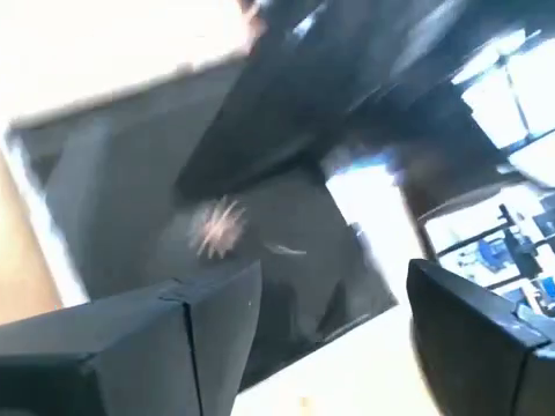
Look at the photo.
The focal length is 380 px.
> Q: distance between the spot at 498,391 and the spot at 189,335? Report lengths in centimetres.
About 5.5 centimetres.
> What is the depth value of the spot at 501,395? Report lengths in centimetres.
About 6.2 centimetres.
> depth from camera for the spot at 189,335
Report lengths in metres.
About 0.062 metres.
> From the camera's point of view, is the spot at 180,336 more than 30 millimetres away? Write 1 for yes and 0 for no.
1
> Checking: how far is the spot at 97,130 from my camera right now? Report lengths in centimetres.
About 19.0 centimetres.
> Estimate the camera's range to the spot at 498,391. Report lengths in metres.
About 0.062 metres.
